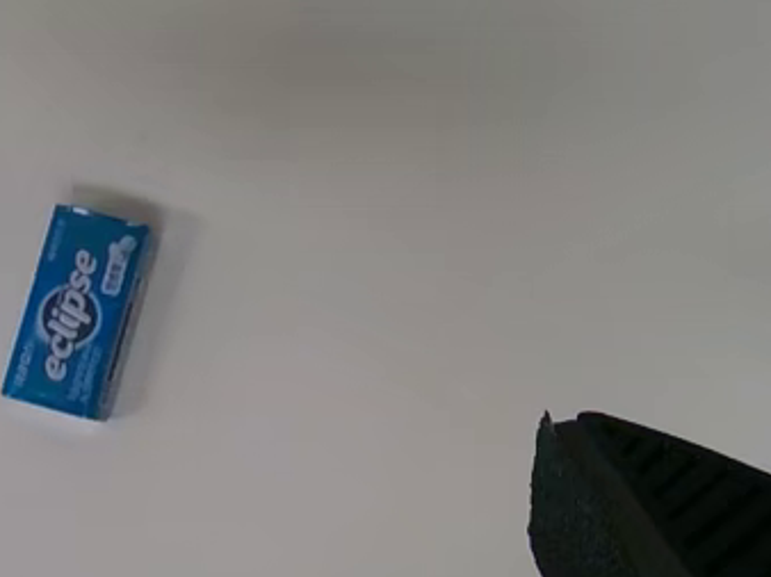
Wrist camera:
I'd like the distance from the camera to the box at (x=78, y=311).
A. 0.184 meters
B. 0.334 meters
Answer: B
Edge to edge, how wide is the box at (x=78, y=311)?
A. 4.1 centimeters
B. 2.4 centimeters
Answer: A
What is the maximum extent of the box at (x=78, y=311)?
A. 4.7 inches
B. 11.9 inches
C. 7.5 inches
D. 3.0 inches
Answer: D
